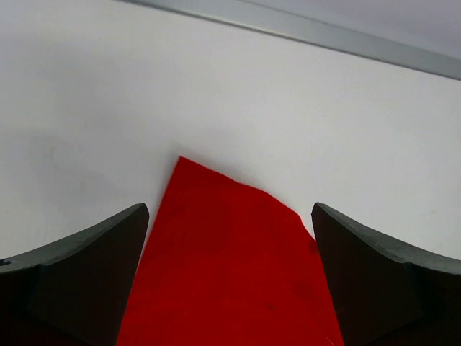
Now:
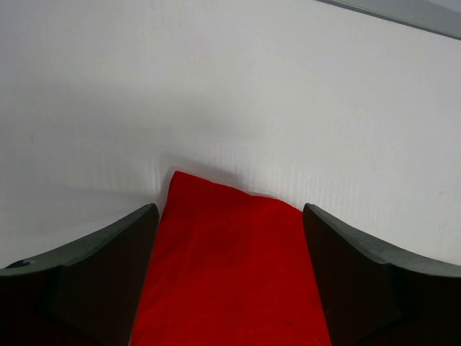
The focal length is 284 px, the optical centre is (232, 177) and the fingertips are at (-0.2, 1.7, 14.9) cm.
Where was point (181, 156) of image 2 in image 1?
[185, 146]
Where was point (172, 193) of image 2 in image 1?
[175, 173]
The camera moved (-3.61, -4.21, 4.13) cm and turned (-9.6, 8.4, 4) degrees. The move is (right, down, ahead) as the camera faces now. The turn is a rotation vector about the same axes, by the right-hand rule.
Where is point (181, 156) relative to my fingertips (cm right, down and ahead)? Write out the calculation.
In image 1: (185, 146)
Lens distortion: small
Without the rotation = (185, 146) rotated by (9.6, -8.4, -4) degrees = (134, 99)
Parallax in y = 99 − 156 = -57 px
Pixels from centre = 99 − 177 = -78 px
Depth = (focal length × move down − pixels from centre × move ahead) ÷ parallax = (284 × (-4.21) − (-78) × 4.13) ÷ (-57) = (-1195.64 − (-322.14)) ÷ (-57) = -873.5 ÷ (-57) = 15.3 cm
Right of the camera = (x − centre x) × depth ÷ focal length = (181 − 232) × 15.3 ÷ 284 = -2.7 cm
Down from the camera = (y − centre y) × depth ÷ focal length = (156 − 177) × 15.3 ÷ 284 = -1.1 cm
From the fingertips = (right, down, depth) − fingertips = (-2.7, -1.1, 15.3) − (-0.2, 1.7, 14.9) = (-2.5, -2.8, 0.4) cm
Between the fingers? no
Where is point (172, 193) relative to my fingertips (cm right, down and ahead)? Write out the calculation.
In image 1: (175, 173)
Lens distortion: small
Without the rotation = (175, 173) rotated by (9.6, -8.4, -4) degrees = (127, 129)
Parallax in y = 129 − 193 = -64 px
Pixels from centre = 129 − 177 = -48 px
Depth = (focal length × move down − pixels from centre × move ahead) ÷ parallax = (284 × (-4.21) − (-48) × 4.13) ÷ (-64) = (-1195.64 − (-198.24)) ÷ (-64) = -997.4 ÷ (-64) = 15.6 cm
Right of the camera = (x − centre x) × depth ÷ focal length = (172 − 232) × 15.6 ÷ 284 = -3.3 cm
Down from the camera = (y − centre y) × depth ÷ focal length = (193 − 177) × 15.6 ÷ 284 = 0.9 cm
From the fingertips = (right, down, depth) − fingertips = (-3.3, 0.9, 15.6) − (-0.2, 1.7, 14.9) = (-3.1, -0.8, 0.7) cm
Between the fingers? maybe
